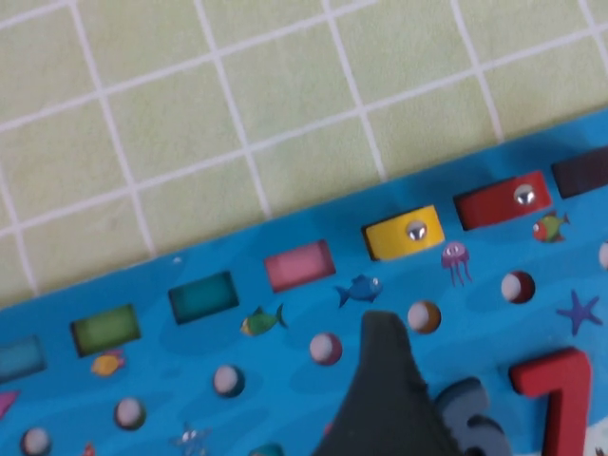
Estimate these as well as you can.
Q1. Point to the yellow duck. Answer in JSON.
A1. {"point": null}

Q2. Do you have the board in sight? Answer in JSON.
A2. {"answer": true}

